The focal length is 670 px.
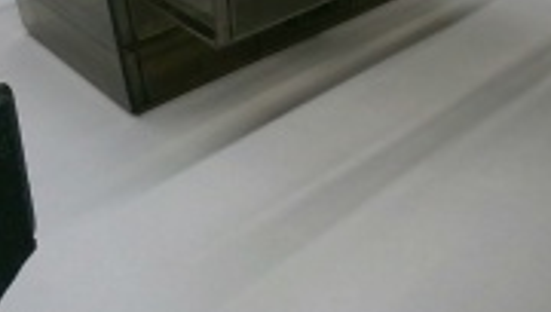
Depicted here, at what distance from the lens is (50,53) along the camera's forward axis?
396mm

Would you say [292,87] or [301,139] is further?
[292,87]

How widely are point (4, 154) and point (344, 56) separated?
0.306 m

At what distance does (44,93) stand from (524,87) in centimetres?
25.4

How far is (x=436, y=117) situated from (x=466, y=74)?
46 millimetres

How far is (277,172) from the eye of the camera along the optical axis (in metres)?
0.296

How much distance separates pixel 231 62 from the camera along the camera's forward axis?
36.4 centimetres

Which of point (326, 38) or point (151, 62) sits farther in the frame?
point (326, 38)

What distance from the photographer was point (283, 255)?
10.06 inches

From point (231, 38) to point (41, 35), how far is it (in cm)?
18.7

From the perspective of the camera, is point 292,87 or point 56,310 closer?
point 56,310

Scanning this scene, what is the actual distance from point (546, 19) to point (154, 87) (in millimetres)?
238

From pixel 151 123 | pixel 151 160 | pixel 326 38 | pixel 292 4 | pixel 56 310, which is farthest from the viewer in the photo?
pixel 326 38

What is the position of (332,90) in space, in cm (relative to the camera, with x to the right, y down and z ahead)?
(3.0, -3.5, 34.7)

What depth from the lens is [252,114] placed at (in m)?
0.334

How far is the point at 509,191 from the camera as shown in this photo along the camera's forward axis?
0.908ft

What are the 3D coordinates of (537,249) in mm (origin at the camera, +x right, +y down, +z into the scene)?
(100, 35, 250)

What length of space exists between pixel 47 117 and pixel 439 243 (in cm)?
20.5

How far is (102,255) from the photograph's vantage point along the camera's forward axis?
0.262 m

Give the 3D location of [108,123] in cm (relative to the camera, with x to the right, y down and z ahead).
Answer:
(-8.3, -1.6, 33.4)

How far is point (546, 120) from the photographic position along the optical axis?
314mm

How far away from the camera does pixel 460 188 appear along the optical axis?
0.918ft

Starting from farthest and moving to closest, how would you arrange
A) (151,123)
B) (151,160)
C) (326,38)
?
(326,38) → (151,123) → (151,160)
